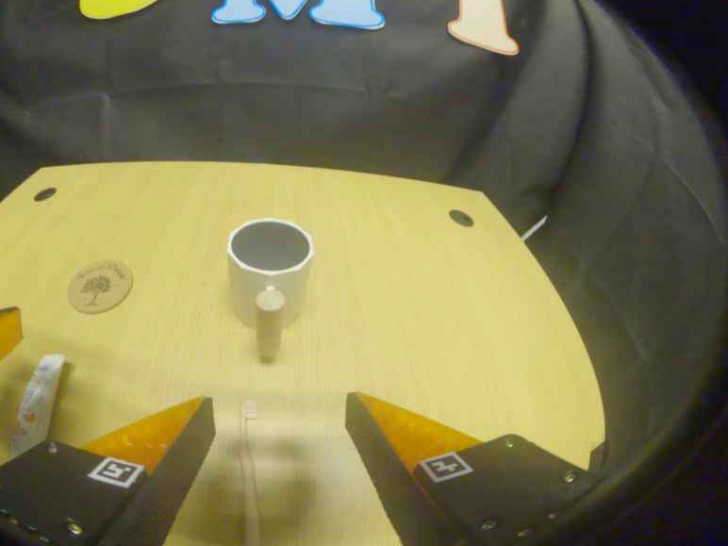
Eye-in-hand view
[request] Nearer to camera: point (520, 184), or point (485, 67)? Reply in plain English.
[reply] Point (485, 67) is nearer the lens.
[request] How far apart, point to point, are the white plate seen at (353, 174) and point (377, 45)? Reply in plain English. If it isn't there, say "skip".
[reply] skip
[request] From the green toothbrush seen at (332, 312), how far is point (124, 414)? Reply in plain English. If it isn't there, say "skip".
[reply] skip
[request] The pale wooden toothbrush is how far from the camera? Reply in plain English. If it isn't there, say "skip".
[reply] It's 19.5cm away.
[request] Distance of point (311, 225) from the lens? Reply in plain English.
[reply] Point (311, 225) sits about 45.6cm away.
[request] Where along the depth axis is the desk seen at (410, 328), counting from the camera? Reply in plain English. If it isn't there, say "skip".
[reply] About 35.7cm from the camera.
